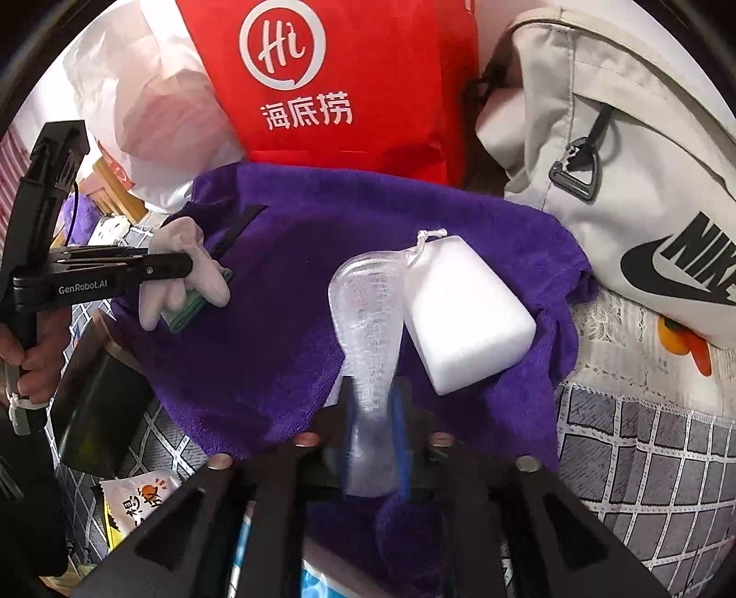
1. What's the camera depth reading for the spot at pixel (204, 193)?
246 millimetres.
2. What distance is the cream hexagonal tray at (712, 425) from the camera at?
No cream hexagonal tray visible.
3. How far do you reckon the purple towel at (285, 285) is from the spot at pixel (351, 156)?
114 millimetres.
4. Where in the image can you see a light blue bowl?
No light blue bowl in this image.
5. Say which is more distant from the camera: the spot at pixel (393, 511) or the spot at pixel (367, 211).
The spot at pixel (367, 211).
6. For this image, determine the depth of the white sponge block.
115 millimetres.
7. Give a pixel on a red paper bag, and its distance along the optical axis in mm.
(368, 69), 131 millimetres
